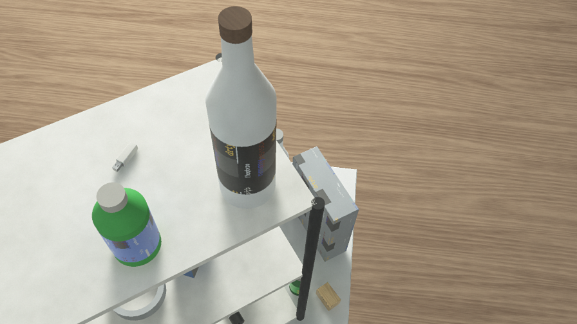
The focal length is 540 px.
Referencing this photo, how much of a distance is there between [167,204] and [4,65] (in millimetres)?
2113

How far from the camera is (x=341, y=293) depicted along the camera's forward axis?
121.2 cm

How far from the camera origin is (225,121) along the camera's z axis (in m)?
0.558

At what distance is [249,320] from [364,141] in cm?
125.7

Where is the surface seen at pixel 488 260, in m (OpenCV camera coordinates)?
(0.742, 0.367, 2.010)

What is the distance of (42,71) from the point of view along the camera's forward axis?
2429 mm

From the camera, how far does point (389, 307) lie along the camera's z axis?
75.09 inches

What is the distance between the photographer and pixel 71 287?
0.656 metres

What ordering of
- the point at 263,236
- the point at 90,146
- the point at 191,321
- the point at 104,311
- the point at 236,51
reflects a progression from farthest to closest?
the point at 263,236, the point at 191,321, the point at 90,146, the point at 104,311, the point at 236,51

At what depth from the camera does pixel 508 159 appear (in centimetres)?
224.7

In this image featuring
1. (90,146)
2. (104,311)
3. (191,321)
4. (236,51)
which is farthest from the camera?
(191,321)

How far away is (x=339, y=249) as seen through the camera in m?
1.232

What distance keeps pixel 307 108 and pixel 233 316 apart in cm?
135.5

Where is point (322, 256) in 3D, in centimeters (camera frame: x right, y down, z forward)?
(7.8, 21.7, 124.9)

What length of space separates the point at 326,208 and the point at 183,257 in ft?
1.482

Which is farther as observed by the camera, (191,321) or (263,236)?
(263,236)

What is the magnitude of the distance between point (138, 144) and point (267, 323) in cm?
56.7

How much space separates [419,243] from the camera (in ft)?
6.686

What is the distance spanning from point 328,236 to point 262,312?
22.2 cm

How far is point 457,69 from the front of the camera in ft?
8.209

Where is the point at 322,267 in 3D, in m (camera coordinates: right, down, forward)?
(0.078, 0.242, 1.244)

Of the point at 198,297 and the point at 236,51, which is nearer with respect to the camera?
the point at 236,51

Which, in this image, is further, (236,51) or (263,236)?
(263,236)
